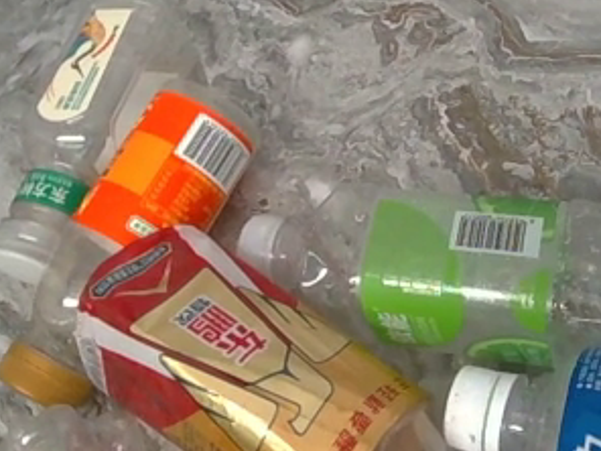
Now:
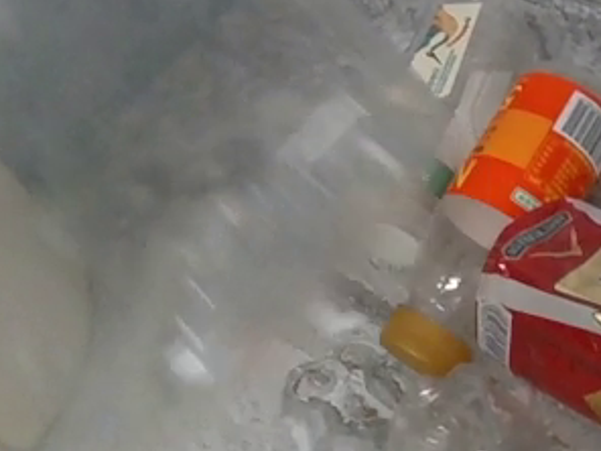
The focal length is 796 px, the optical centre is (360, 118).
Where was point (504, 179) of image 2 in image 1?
[121, 206]
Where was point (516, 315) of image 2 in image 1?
[104, 352]
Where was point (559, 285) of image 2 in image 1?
[134, 326]
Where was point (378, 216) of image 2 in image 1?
[7, 242]
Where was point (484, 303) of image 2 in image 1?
[81, 337]
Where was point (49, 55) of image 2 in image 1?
out of view
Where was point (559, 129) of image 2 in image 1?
[180, 152]
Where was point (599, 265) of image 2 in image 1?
[179, 303]
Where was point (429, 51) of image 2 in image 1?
[74, 62]
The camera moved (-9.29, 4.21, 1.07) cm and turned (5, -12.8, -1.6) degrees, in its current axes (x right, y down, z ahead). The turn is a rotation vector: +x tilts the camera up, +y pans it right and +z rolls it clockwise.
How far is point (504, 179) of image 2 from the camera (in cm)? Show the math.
Match in image 1: (121, 206)
Lens distortion: small
With the camera's turn undone = (121, 206) rotated by (-5, 12.8, 1.6) degrees = (301, 268)
Shift in x = 301 − 504 = -203 px
Pixels from centre = 301 − 360 = -59 px
Depth = (focal length × move right − pixels from centre × move ahead) / shift = (796 × (-9.29) − (-59) × 1.07) / (-203) = (-7394.84 − (-63.13)) / (-203) = -7331.71 / (-203) = 36.1 cm
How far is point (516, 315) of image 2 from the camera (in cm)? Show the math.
Match in image 1: (104, 352)
Lens distortion: small
With the camera's turn undone = (104, 352) rotated by (-5, 12.8, 1.6) degrees = (278, 412)
Shift in x = 278 − 516 = -238 px
Pixels from centre = 278 − 360 = -82 px
Depth = (focal length × move right − pixels from centre × move ahead) / shift = (796 × (-9.29) − (-82) × 1.07) / (-238) = (-7394.84 − (-87.74)) / (-238) = -7307.1 / (-238) = 30.7 cm
